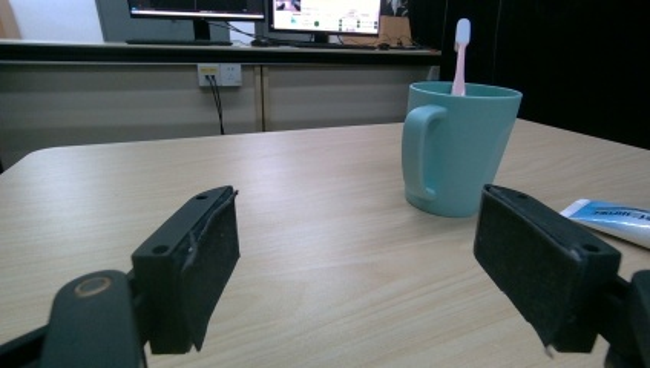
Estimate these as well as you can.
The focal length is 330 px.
Give me the range from the camera to the pink toothbrush located at (x=460, y=46). I need it in cm. Reply in plain English.
Answer:
The depth of the pink toothbrush located at (x=460, y=46) is 31 centimetres.
depth check: the teal mug located at (x=460, y=144) vs point (x=587, y=319), which is farther
Reply in plain English.
Answer:
Of the teal mug located at (x=460, y=144) and point (x=587, y=319), the one sitting further away is the teal mug located at (x=460, y=144).
What's the distance to point (x=221, y=181) from the camera position? I need it in cm. Reply in plain English.
Answer:
The camera's distance to point (x=221, y=181) comes out to 34 centimetres.
From the pink toothbrush located at (x=460, y=46), how far is the teal mug located at (x=460, y=144)? I need it in cm. Reply in plain English.
Answer:
In the real scene, the pink toothbrush located at (x=460, y=46) and the teal mug located at (x=460, y=144) are separated by 12 centimetres, point to point.
Could you work out the distance between point (x=587, y=319) and point (x=417, y=115)? I need it in cm. Reply in plain English.
Answer:
The estimated distance from point (x=417, y=115) to point (x=587, y=319) is 18 centimetres.
checking depth order, point (x=546, y=55) or point (x=417, y=115) nearer the camera? Reply in plain English.
Answer:
Of point (x=546, y=55) and point (x=417, y=115), nearest the camera position is point (x=417, y=115).
